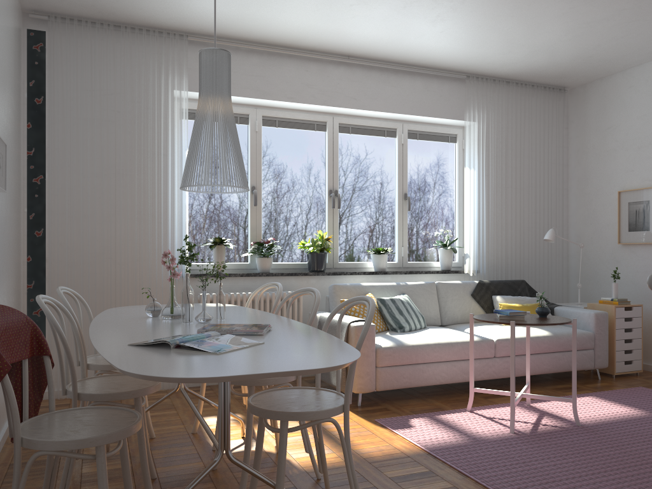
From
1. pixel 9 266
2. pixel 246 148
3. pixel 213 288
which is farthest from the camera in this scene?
pixel 246 148

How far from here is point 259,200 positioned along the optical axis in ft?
16.8

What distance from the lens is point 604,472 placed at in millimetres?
2808

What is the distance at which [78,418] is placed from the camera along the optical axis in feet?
6.59

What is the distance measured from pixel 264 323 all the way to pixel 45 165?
2642 mm

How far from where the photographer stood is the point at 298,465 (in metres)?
2.93

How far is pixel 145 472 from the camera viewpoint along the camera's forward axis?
95.3 inches

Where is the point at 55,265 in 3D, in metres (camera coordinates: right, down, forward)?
(-2.04, 0.08, 4.25)

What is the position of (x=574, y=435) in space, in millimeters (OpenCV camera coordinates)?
(1486, 1084, 3373)

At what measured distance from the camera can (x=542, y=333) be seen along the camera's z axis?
4.68 metres

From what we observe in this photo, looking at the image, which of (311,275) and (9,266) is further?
(311,275)

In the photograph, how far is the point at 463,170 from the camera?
598 cm

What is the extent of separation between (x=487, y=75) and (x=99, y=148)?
12.4 ft

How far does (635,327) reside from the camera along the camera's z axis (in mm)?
5076

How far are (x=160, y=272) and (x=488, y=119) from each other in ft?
11.6

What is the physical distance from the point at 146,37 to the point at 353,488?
381 cm

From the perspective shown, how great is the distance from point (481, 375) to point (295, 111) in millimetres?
2865

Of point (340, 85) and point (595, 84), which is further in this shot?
point (595, 84)

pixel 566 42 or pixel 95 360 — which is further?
pixel 566 42

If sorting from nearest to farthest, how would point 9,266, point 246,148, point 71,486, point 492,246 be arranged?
point 71,486, point 9,266, point 246,148, point 492,246

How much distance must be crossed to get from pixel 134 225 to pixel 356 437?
7.90 ft

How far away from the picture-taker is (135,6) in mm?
4116

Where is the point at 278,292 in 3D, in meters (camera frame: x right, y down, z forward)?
(-0.29, 0.23, 3.40)
